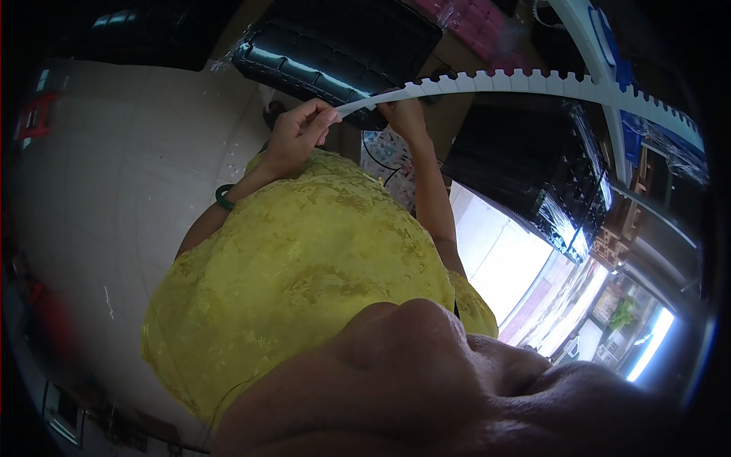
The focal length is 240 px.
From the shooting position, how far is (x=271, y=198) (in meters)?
0.241

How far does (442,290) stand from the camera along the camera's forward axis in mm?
249

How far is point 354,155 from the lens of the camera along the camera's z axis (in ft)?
2.898

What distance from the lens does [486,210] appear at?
1.698m

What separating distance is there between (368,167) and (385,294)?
40.56 inches

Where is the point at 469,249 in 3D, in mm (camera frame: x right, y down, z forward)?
(972, 37, 1858)

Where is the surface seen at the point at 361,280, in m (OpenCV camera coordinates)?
(0.005, 0.034, 0.222)

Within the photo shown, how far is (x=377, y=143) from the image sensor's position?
107.6 centimetres

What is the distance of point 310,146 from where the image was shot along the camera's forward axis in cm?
29.2

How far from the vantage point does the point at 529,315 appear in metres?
2.874

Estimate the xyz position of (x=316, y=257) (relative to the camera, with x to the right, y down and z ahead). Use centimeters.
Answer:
(-4.0, 1.3, 23.4)

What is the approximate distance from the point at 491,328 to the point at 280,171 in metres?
0.344

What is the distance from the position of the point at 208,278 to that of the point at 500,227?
216.6 cm

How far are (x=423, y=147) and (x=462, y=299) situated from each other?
10.86 inches

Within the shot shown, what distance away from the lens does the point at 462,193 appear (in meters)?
1.574

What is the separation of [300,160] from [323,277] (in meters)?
0.169

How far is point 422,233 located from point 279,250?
175 mm

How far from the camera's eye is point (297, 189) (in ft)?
0.856
